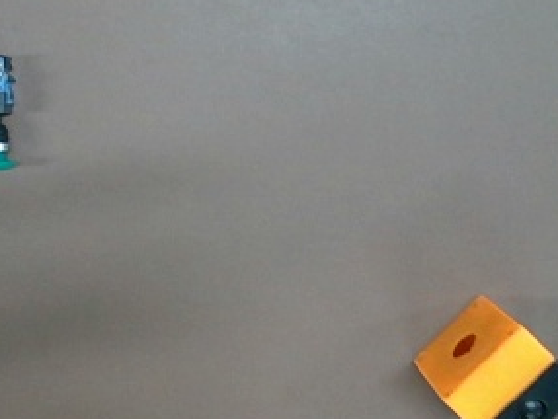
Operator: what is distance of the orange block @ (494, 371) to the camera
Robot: Around 50.8 cm.
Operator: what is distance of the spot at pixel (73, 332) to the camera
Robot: Around 54.9 cm.
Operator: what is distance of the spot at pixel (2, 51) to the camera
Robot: Around 50.9 cm.
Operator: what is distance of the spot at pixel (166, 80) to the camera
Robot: Around 52.4 cm.
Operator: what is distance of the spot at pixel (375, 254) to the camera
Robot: Around 56.1 cm.
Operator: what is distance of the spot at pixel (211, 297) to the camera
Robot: Around 55.5 cm.
